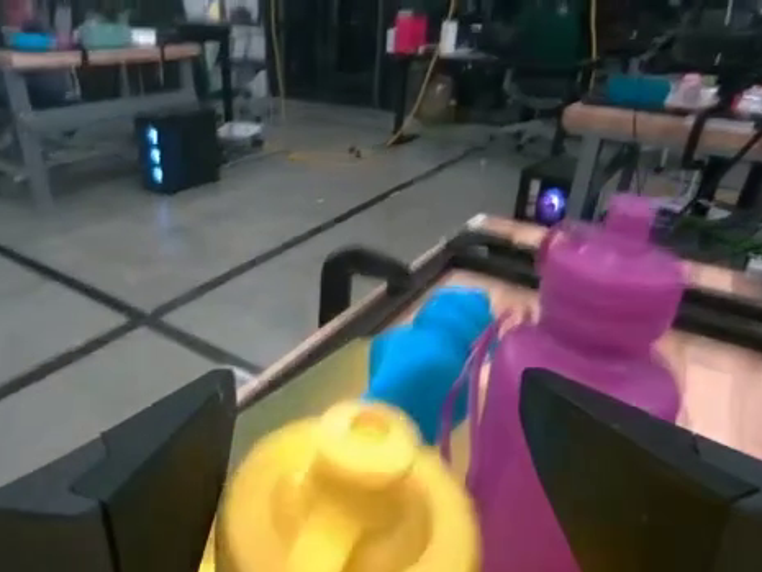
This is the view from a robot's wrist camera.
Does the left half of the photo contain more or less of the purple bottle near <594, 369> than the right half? less
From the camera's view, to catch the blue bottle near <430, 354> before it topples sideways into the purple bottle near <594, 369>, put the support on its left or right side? right
